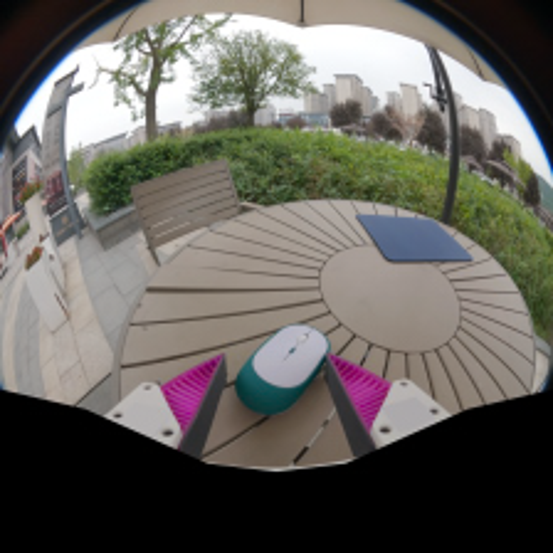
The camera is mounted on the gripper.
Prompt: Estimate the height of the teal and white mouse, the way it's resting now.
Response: 0.036 metres

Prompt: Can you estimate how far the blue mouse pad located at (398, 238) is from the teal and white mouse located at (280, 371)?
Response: 0.374 metres

